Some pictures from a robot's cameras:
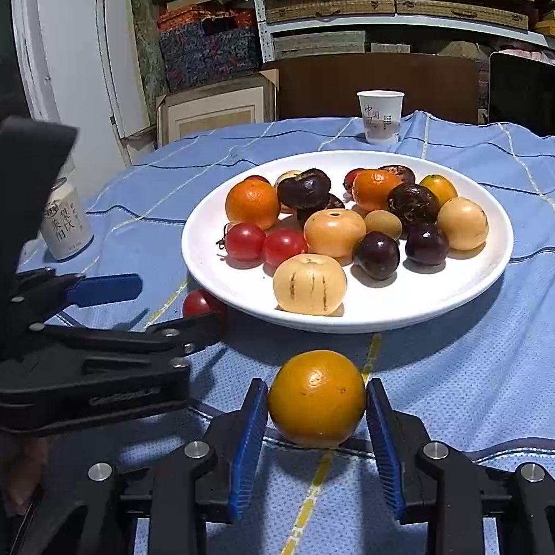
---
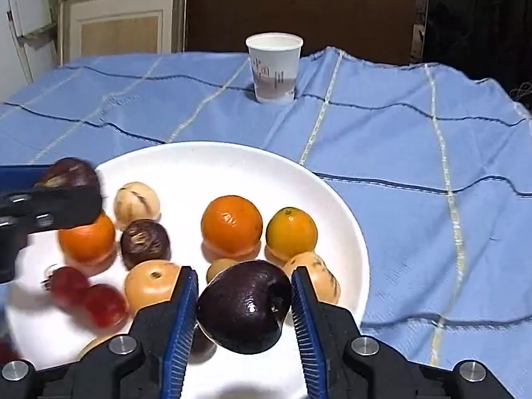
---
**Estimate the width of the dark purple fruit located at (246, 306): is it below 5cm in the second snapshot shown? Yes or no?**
Yes

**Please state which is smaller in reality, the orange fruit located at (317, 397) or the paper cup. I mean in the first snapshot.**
orange fruit

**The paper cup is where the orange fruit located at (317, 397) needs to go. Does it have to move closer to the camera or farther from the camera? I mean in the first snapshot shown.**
farther

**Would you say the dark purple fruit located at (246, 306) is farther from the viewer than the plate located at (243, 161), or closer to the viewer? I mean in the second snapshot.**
closer

